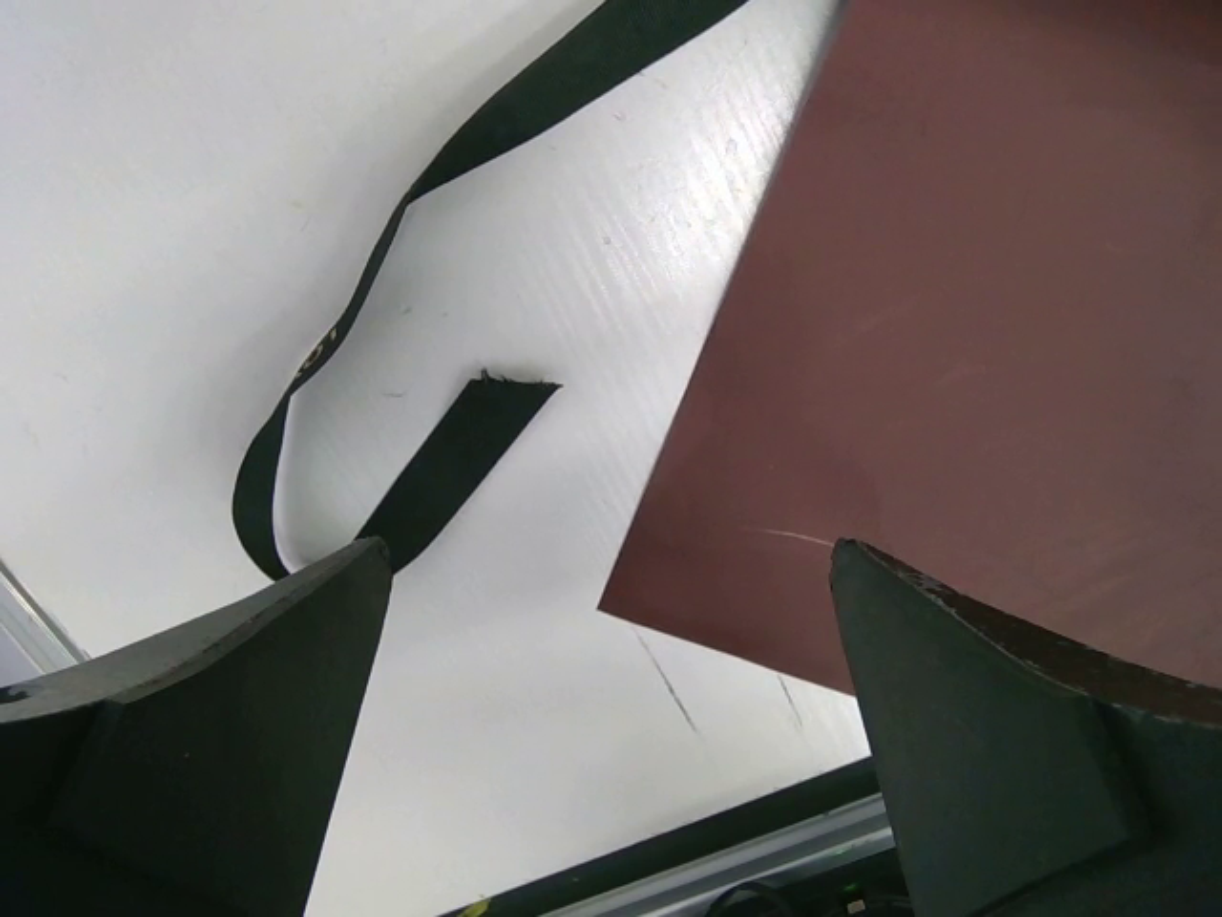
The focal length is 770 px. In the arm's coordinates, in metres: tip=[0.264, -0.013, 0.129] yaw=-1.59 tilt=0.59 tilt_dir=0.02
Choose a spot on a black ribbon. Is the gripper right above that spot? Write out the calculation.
Black ribbon: pixel (621, 37)
Going straight down, the gripper lands at: (591, 406)
Offset right in the image ≈ 0.010 m
Offset up in the image ≈ 0.111 m
Image right, in the arm's axes = (cos(yaw), sin(yaw)) = (cos(-1.59), sin(-1.59)) = (-0.019, -1.000)
Image up, in the arm's axes = (-sin(yaw), cos(yaw)) = (1.000, -0.019)
Move = offset right × image right + offset up × image up = 0.010 × (-0.019, -1.000) + 0.111 × (1.000, -0.019) = (0.111, -0.012) m
Target = tip + move = (0.264, -0.013) + (0.111, -0.012) = (0.375, -0.025) m
Distance to move = √(0.111² + (-0.012)²) = 0.112 m
Lined up (within 0.02 m)? 0.112 ≥ 0.02, so no
